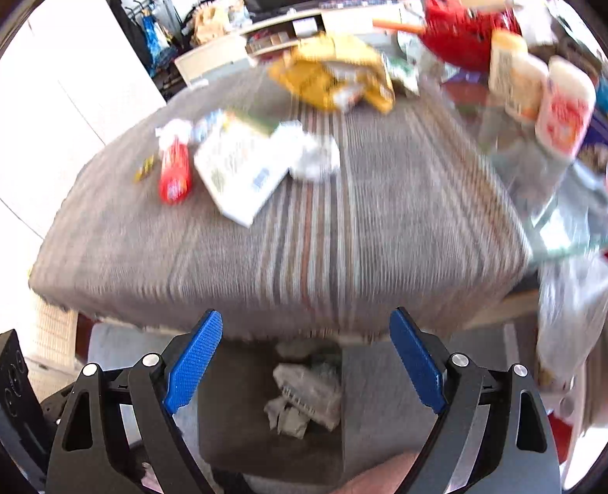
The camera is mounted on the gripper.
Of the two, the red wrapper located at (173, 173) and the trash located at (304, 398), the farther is the trash.
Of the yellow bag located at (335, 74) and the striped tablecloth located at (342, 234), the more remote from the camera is the yellow bag.
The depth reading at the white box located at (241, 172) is 15.1cm.
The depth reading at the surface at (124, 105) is 74.8cm.
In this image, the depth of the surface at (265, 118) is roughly 25.0cm.
